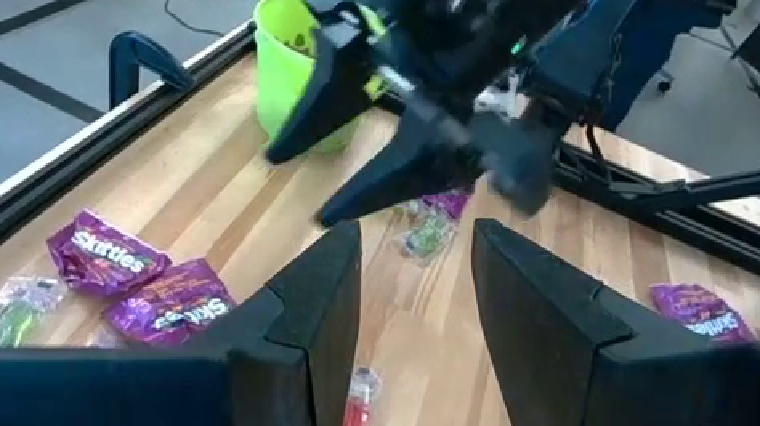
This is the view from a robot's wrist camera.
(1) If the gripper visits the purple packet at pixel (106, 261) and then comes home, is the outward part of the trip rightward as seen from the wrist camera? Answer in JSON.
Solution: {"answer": "no"}
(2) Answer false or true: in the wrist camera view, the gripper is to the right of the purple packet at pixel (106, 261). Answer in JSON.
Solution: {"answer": "true"}
